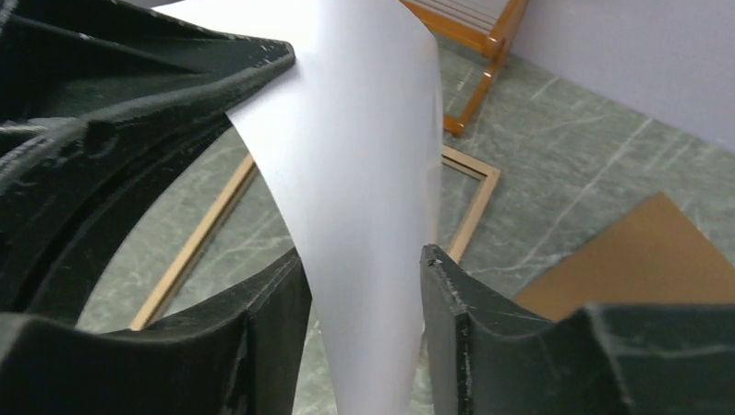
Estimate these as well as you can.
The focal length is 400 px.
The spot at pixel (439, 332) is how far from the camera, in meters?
roughly 0.10 meters
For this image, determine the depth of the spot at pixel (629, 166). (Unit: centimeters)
roughly 56 centimeters
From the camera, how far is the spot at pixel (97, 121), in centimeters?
roughly 10 centimeters
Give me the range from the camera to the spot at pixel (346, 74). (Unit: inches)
roughly 6 inches
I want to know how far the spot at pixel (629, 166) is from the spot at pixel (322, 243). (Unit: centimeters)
roughly 58 centimeters
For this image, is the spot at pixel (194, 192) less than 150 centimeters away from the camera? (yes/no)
yes
